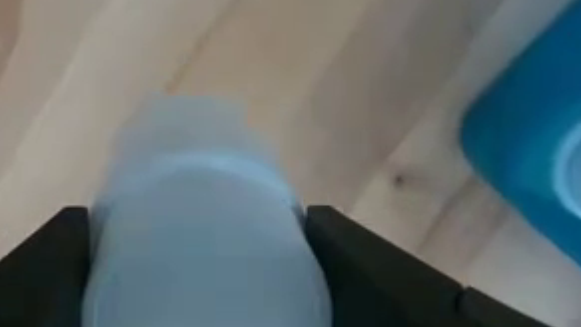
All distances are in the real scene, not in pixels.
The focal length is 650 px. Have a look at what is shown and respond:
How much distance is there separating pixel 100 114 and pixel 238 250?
192 millimetres

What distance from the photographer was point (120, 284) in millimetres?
85

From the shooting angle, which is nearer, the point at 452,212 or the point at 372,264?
the point at 372,264

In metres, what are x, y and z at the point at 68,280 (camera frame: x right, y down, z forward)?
(-0.027, 0.014, 0.077)

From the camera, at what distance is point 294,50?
0.270 metres

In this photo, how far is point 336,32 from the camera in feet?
0.887

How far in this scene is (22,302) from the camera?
0.068 m

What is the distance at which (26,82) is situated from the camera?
0.254m

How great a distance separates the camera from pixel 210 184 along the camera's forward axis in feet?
0.311

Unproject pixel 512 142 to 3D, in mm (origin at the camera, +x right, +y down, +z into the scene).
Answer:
(75, -8, 248)

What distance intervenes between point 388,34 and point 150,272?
208mm

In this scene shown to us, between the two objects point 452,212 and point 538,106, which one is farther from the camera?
point 452,212

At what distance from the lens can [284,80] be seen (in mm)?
272

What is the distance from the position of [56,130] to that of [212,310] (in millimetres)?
196

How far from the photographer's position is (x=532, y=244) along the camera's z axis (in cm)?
30.8

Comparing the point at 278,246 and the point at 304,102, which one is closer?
the point at 278,246

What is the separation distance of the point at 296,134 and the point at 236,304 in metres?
0.192

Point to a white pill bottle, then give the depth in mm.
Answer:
(204, 284), 88 mm
